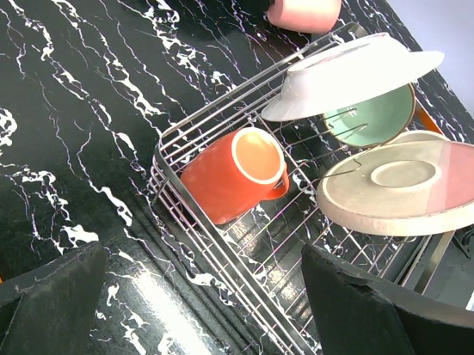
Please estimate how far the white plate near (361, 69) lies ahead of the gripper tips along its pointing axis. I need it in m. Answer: 0.249 meters
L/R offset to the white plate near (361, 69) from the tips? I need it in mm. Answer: Right: 156 millimeters
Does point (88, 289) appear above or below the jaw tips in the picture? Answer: Below
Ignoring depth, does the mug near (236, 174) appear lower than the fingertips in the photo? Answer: No
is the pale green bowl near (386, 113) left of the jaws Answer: No
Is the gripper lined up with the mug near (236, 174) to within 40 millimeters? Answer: No
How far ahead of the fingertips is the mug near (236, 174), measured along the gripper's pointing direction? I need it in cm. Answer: 13.5 centimeters
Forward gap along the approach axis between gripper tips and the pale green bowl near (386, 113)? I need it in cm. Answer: 32.8 centimeters
